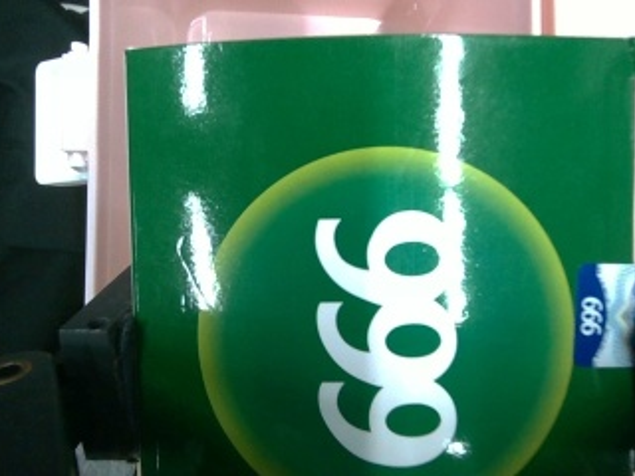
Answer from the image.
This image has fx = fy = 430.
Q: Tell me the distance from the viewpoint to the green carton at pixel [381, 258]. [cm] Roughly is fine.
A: approximately 6 centimeters
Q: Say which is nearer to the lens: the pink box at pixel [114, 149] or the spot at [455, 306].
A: the spot at [455, 306]
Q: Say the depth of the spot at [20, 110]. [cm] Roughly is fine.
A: approximately 25 centimeters
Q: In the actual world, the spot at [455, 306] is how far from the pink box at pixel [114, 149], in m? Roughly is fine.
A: approximately 0.13 meters
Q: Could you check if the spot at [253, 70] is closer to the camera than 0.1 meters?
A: yes
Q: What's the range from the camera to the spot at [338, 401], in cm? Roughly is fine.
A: approximately 7 centimeters
